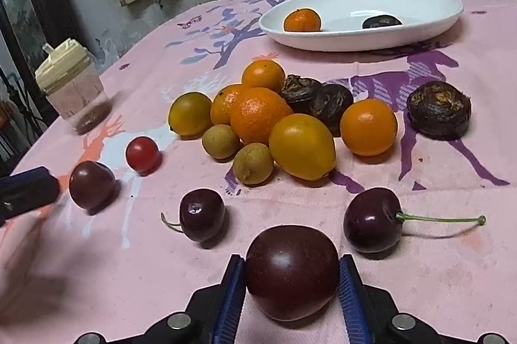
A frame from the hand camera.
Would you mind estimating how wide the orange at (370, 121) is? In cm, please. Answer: 3.4
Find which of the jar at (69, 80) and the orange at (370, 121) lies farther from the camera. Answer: jar
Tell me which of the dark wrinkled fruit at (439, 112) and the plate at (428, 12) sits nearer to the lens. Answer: dark wrinkled fruit
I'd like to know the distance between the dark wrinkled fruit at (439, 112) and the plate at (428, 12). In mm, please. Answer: 255
